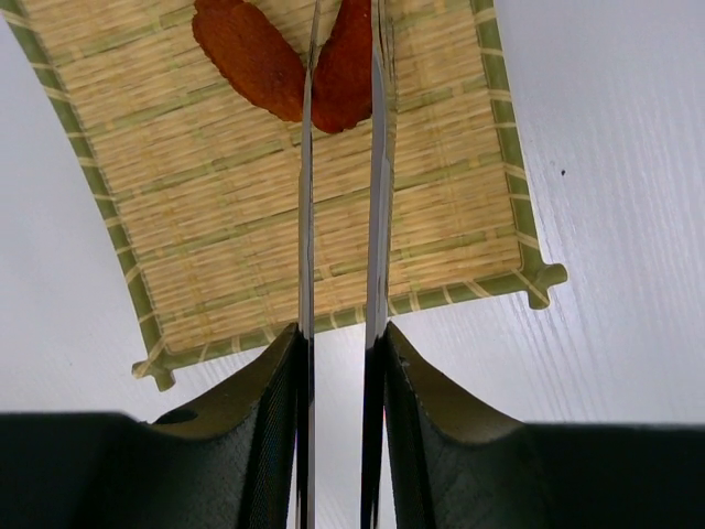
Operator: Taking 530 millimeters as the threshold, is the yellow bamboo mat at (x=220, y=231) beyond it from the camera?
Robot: No
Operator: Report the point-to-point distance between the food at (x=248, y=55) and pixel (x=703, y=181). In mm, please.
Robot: 216 millimeters
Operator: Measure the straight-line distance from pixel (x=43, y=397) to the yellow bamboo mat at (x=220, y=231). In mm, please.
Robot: 174 millimeters
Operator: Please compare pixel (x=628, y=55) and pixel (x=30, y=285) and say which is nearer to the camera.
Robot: Pixel (x=628, y=55)
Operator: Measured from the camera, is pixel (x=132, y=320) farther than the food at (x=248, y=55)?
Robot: Yes
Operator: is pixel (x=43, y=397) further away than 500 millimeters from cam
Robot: No
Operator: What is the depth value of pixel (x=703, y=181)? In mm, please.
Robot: 199 millimeters
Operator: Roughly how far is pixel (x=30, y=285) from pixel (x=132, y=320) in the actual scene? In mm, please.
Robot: 65 millimeters
